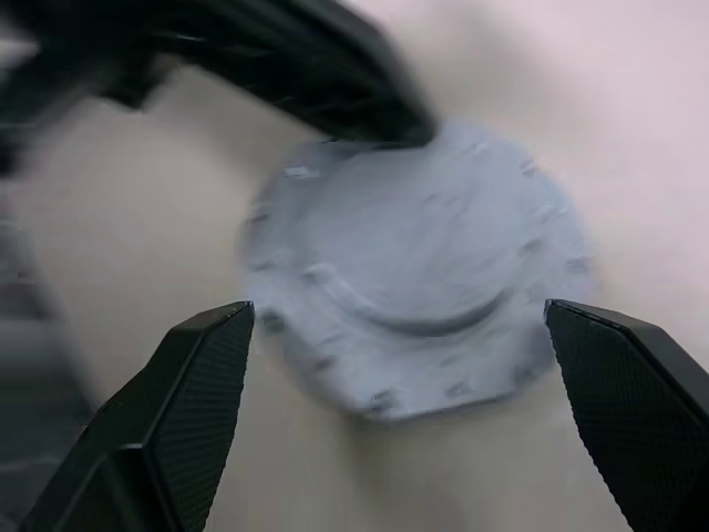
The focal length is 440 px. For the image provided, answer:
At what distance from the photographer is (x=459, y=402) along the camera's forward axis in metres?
0.109

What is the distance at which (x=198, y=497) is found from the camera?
0.216 ft

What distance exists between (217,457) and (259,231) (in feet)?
0.230

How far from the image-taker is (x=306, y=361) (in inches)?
4.51

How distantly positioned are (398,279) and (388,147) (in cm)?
4.4

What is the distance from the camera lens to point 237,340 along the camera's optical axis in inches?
3.48

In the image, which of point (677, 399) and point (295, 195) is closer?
point (677, 399)

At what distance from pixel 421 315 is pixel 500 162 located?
56 millimetres

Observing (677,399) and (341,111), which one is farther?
(341,111)

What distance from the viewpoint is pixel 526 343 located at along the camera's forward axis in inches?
4.51

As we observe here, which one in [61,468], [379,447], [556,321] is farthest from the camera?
[379,447]

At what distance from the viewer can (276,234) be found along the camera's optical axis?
0.128m

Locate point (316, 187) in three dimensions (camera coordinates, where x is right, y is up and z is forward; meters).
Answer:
(-0.011, 0.024, 0.132)

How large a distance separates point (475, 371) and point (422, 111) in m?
0.070

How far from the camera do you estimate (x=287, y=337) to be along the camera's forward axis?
11.7 centimetres

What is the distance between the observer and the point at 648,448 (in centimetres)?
6.4

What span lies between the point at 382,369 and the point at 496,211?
56 millimetres

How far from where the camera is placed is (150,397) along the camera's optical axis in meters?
0.061

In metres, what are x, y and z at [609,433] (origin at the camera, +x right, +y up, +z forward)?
(0.044, -0.029, 0.073)

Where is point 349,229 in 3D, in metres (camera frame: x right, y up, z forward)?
(-0.001, 0.010, 0.126)

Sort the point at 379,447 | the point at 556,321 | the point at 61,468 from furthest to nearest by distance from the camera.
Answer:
1. the point at 379,447
2. the point at 556,321
3. the point at 61,468

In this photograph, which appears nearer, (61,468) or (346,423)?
(61,468)

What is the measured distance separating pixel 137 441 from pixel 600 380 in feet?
0.248
